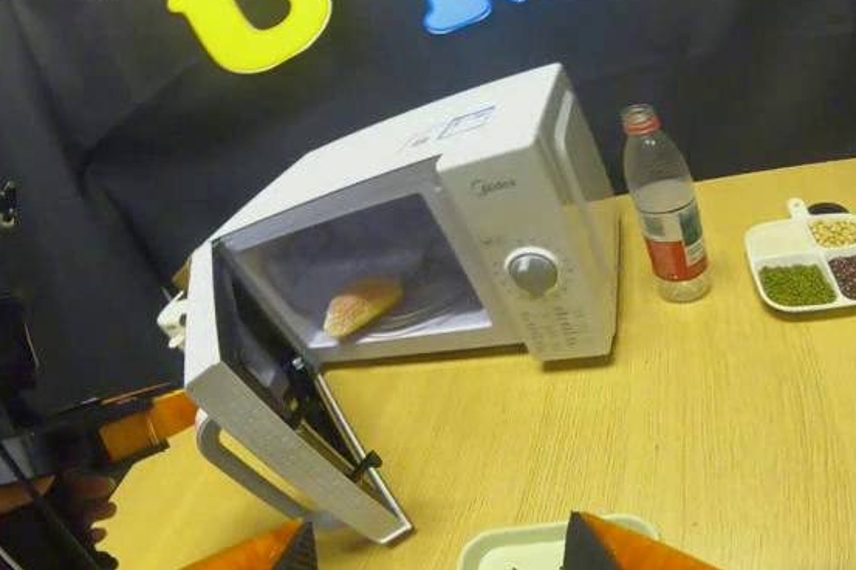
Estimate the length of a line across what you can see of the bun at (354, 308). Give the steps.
Physical size: about 11.1 cm
Edges: (324, 327), (397, 283)
Size in the image = sqrt((397 - 324)^2 + (327 - 283)^2) = 85 px
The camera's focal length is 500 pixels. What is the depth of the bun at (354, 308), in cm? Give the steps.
Distance = focal length * physical size / size in the image = 500 * 11.1 / 85 = 65.3 cm
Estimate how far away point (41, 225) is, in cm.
83.6
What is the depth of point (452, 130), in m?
0.441
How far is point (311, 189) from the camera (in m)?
0.498
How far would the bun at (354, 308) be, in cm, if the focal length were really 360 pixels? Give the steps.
Distance = focal length * physical size / size in the image = 360 * 11.1 / 85 = 47.0 cm
